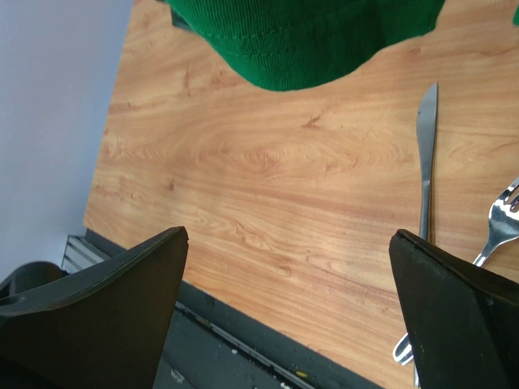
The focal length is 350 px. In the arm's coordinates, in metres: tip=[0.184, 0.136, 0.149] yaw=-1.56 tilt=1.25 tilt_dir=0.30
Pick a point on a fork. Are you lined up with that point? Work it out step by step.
Fork: at (511, 218)
Where the gripper would land if lowered vertically: (414, 253)
Error right in the picture ~ 0.065 m
Error up in the picture ~ 0.015 m
Picture right, in the arm's axes = (cos(yaw), sin(yaw)) = (cos(-1.56), sin(-1.56)) = (0.011, -1.000)
Picture up, in the arm's axes = (-sin(yaw), cos(yaw)) = (1.000, 0.011)
Move = error right * picture right + error up * picture up = 0.065 * (0.011, -1.000) + 0.015 * (1.000, 0.011) = (0.016, -0.065) m
Target = tip + move = (0.184, 0.136) + (0.016, -0.065) = (0.200, 0.071) m
Length of the move = sqrt(0.016**2 + (-0.065)**2) = 0.067 m
Lined up (within 0.02 m)? 0.067 >= 0.02, so no
